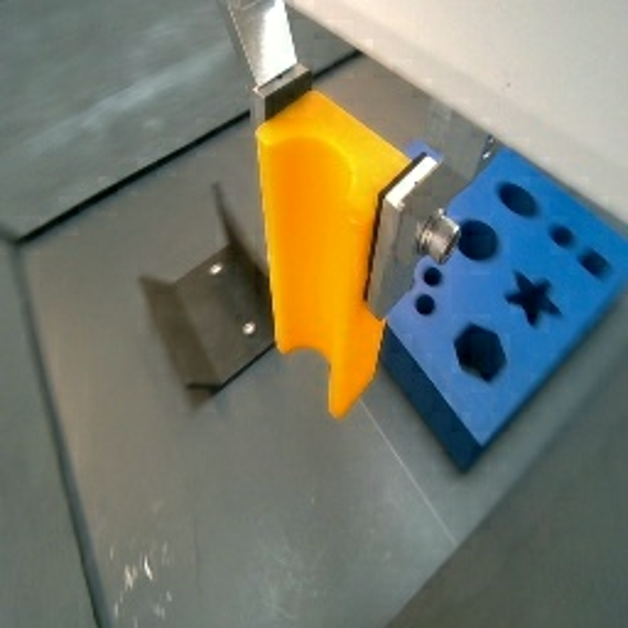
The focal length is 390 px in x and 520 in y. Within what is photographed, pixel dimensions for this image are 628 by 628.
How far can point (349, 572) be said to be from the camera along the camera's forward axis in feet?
0.974

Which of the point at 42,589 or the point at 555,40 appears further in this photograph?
the point at 42,589

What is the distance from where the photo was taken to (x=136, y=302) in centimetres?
42.9

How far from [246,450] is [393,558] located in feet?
0.462

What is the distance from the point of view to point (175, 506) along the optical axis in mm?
327

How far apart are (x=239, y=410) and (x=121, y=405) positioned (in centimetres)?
11.8

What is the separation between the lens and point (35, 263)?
1.527 feet

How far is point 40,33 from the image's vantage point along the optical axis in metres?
0.481

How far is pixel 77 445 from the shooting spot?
0.358 metres

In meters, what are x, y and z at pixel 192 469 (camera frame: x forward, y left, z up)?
(0.341, 0.102, -0.102)

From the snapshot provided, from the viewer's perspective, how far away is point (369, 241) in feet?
0.373

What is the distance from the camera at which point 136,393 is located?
37.8 centimetres

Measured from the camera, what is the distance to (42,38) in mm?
481

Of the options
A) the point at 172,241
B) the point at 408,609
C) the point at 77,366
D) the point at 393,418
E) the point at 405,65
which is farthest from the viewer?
the point at 172,241

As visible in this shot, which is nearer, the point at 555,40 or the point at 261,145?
the point at 555,40

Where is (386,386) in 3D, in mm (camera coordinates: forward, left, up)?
(365, -76, -50)

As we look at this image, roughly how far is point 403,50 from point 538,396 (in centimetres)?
34.8

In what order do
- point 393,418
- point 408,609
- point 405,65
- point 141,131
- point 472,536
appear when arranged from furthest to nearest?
point 141,131 > point 393,418 > point 472,536 > point 408,609 > point 405,65

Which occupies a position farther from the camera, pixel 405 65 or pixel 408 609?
pixel 408 609

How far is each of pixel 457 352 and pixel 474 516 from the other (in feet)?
0.341

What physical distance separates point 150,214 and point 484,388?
0.415m

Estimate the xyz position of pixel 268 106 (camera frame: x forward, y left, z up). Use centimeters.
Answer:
(12.9, 1.3, 5.3)

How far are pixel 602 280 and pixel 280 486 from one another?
31.9 centimetres
